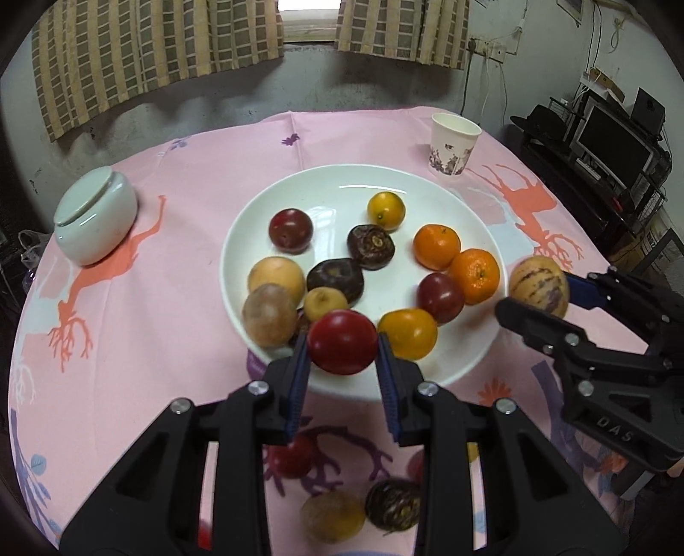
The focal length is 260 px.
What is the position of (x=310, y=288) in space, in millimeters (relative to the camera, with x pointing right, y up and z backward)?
(-24, -13, -198)

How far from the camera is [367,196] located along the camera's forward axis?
0.290 meters

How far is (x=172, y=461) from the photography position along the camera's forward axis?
0.040m

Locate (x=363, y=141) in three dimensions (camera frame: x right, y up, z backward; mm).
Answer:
(33, 204, -376)

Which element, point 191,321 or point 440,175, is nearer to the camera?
point 191,321

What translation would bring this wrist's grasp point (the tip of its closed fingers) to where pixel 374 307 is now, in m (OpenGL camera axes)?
(0.027, 0.005, -0.084)

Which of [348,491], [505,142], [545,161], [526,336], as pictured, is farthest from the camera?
[505,142]

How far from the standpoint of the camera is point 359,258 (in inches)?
8.80

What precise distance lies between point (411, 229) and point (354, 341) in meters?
0.193

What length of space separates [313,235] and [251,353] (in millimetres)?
128

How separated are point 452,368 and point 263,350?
0.420 feet

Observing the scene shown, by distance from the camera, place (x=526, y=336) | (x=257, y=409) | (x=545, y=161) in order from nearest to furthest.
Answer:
(x=257, y=409) < (x=526, y=336) < (x=545, y=161)

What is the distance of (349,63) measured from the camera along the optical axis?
0.696 metres

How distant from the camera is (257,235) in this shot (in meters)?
0.239

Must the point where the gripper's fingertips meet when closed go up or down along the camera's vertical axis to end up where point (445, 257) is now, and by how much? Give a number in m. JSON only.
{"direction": "up", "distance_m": 0.048}

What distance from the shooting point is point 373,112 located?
463 millimetres

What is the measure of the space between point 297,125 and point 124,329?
0.393m

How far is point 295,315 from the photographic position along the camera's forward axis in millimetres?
159

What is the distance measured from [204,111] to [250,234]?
0.789 m

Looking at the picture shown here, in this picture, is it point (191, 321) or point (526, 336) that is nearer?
point (526, 336)

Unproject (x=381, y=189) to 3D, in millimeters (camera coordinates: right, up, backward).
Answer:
(47, 96, -294)

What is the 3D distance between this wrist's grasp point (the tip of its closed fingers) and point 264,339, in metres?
0.052

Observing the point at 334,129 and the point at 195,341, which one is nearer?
the point at 195,341

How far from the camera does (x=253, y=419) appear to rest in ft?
0.201

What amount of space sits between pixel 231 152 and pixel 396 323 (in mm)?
353

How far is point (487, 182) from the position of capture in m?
0.343

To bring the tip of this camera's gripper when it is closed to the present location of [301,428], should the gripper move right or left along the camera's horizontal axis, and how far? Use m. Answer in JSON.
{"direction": "left", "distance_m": 0.028}
